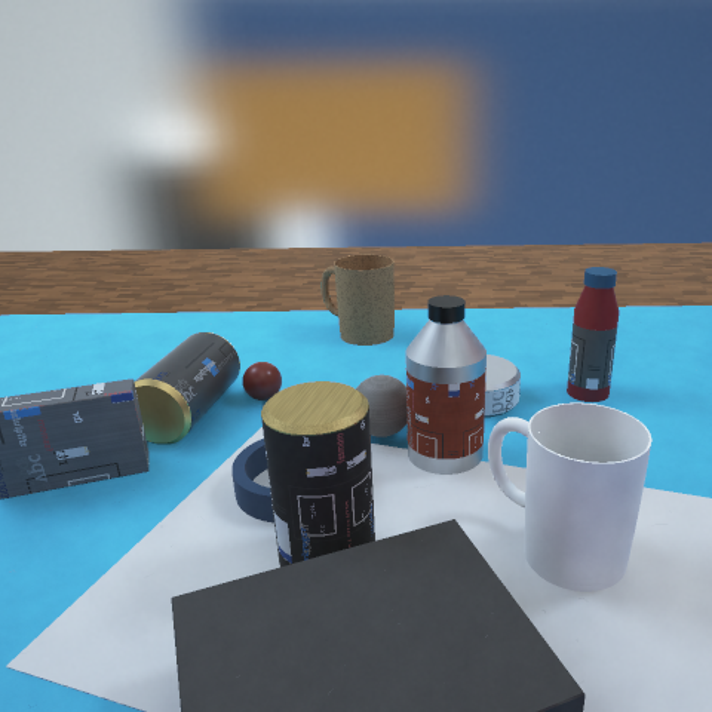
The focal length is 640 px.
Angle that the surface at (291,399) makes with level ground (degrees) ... 0°
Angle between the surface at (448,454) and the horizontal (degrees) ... 90°
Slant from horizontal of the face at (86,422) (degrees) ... 90°
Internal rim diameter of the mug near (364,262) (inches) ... 3 inches
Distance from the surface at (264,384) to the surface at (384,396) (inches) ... 6 inches
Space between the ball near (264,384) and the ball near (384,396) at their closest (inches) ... 4 inches
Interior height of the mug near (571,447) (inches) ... 4 inches
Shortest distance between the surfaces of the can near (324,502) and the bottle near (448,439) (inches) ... 4 inches
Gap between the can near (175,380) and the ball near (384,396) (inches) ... 5 inches
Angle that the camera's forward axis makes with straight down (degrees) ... 67°
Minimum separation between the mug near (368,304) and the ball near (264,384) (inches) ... 6 inches
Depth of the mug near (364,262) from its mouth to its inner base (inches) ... 4 inches
